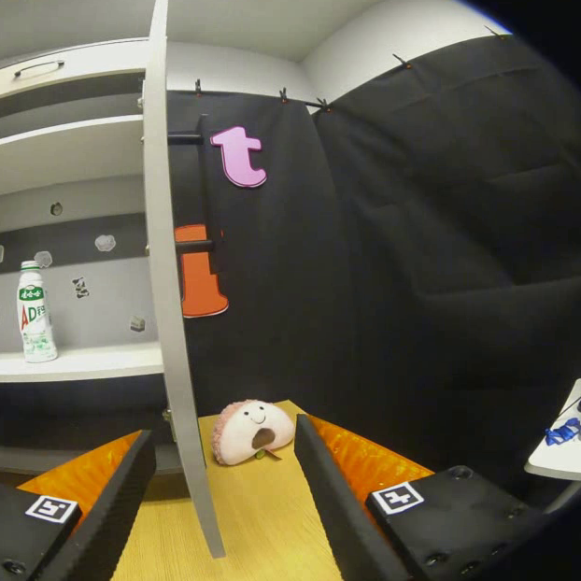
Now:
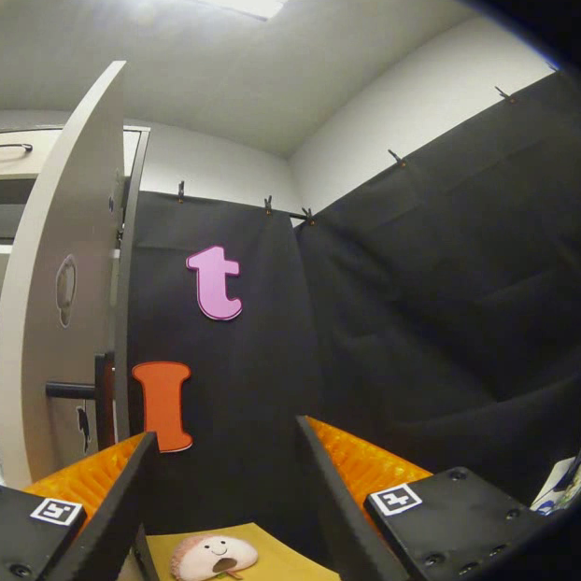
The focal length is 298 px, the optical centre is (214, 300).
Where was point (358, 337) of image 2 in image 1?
[378, 208]
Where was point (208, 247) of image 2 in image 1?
[230, 128]
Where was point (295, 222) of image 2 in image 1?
[311, 110]
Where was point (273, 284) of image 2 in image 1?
[294, 159]
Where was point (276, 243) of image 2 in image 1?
[295, 125]
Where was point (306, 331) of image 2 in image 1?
[330, 203]
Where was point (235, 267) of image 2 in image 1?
[257, 143]
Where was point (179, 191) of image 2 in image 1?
[196, 87]
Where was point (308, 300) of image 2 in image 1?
[330, 175]
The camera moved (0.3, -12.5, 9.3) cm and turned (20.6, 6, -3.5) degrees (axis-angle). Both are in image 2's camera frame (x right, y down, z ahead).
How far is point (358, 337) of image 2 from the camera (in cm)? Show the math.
Match in image 1: (378, 208)
Lens distortion: too large to triangulate
Depth by eye ~ 87.2 cm
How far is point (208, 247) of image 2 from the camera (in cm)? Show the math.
Match in image 1: (230, 128)
Lens distortion: too large to triangulate
Depth by eye ~ 98.9 cm
